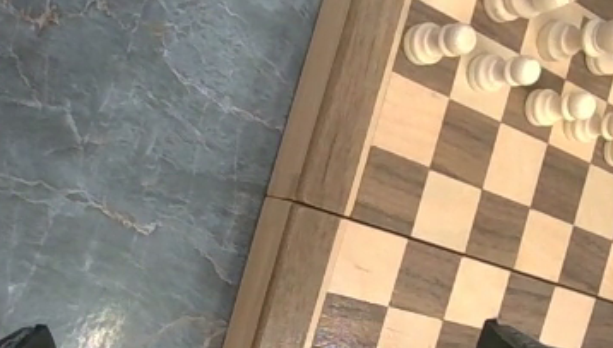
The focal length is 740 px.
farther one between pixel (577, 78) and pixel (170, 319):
pixel (577, 78)
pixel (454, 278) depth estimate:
31.4 cm
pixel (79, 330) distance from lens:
25.9 cm
